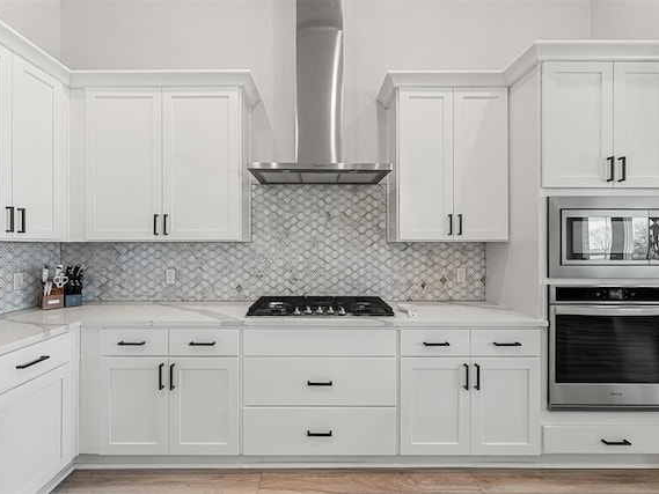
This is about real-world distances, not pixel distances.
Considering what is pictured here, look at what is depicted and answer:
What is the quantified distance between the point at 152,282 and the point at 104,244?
0.42 meters

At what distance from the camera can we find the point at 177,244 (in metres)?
3.31

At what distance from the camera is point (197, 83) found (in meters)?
2.88

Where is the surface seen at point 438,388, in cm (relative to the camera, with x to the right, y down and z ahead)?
(60, 78, 264)

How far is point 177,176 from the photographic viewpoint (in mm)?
2897

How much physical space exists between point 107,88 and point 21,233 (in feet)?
3.38

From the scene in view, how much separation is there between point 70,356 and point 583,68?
124 inches

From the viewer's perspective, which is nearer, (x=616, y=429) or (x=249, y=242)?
(x=616, y=429)

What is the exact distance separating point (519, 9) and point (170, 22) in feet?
8.11

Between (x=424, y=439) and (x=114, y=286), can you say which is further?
(x=114, y=286)

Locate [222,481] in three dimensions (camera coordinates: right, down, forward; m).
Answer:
(-0.57, 1.26, 2.56)

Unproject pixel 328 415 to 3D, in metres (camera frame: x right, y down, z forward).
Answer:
(-0.01, 0.93, 2.63)

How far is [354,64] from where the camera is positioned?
11.0 ft

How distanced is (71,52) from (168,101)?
1061 millimetres

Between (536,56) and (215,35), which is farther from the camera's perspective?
(215,35)

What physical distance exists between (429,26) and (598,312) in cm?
220

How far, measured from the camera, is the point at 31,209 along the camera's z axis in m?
2.54

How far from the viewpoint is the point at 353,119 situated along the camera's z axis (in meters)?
3.35

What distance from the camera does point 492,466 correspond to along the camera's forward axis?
2.71 metres

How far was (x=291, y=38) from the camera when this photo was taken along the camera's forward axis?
3372 millimetres

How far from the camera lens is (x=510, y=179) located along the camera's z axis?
2967mm
